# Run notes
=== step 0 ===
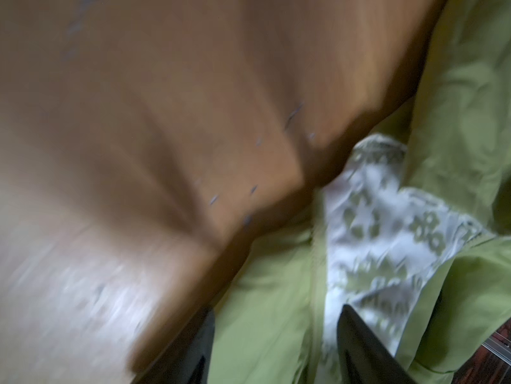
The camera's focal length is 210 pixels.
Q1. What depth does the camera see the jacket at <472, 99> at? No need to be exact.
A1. 12cm.

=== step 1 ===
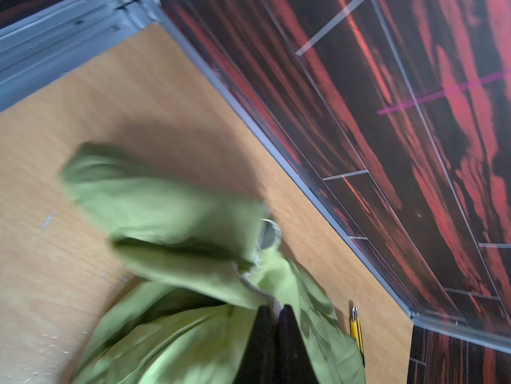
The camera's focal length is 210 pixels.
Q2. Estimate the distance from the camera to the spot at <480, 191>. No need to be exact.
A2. 30cm.

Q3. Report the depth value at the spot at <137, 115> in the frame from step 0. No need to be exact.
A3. 9cm.

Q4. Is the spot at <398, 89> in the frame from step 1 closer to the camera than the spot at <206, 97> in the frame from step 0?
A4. No.

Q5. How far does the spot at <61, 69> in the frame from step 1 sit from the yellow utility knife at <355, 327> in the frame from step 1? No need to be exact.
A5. 71cm.

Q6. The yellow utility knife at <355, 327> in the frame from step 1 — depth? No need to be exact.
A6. 52cm.

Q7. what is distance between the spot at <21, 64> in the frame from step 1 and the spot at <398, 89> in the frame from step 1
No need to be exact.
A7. 46cm.

